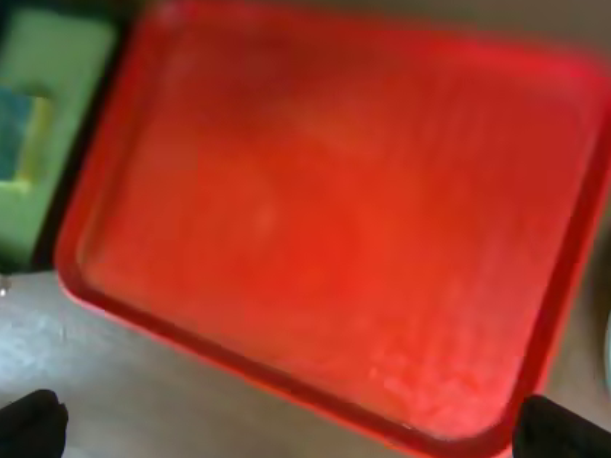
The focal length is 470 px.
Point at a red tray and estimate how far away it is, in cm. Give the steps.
Location: (344, 182)
Opposite edges: (102, 117), (575, 282)
Apparent size = √((575 − 102)² + (282 − 117)²) = 501 px
Physical size ≈ 41.4 cm
Distance from the camera = focal length × physical size ÷ apparent size = 470 × 41.4 ÷ 501 = 38.8 cm
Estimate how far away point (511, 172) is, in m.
0.342
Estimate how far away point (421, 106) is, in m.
0.370
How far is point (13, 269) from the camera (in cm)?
43.7
